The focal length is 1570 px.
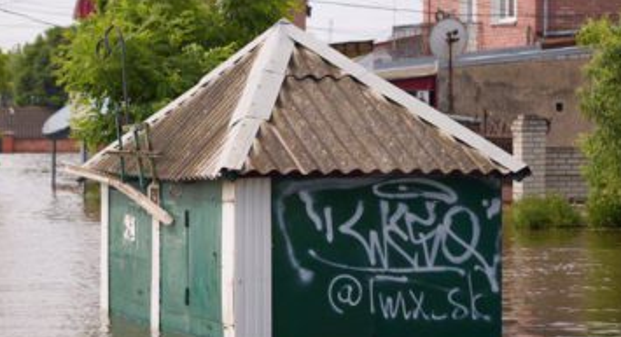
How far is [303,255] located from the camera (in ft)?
44.9

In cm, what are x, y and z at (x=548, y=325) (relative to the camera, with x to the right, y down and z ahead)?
(256, 169, 1703)

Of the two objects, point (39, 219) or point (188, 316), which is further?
point (39, 219)

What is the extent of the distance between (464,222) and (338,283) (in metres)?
1.29

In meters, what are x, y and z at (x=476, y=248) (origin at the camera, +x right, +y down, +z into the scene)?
(1.50, 0.72, 14.23)

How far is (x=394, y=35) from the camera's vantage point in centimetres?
6021

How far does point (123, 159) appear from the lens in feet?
51.8

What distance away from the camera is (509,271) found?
22939 mm

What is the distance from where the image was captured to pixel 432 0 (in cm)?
5671

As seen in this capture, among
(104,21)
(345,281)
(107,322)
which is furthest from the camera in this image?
(104,21)

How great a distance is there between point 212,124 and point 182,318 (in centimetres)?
191

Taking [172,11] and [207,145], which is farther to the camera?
[172,11]

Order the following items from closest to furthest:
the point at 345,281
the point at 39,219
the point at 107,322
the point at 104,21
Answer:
the point at 345,281 < the point at 107,322 < the point at 104,21 < the point at 39,219

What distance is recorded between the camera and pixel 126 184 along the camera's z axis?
50.6ft

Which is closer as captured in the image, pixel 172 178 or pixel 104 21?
pixel 172 178

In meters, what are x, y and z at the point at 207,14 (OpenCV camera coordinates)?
(-2.09, -3.12, 31.83)

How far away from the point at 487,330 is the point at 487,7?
3993 centimetres

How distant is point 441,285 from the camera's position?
1421cm

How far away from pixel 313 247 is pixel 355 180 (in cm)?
69

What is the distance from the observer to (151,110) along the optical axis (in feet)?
98.5

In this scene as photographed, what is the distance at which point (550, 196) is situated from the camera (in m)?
32.7

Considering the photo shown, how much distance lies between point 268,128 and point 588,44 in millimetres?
21525

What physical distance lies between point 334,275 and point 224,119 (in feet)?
6.24
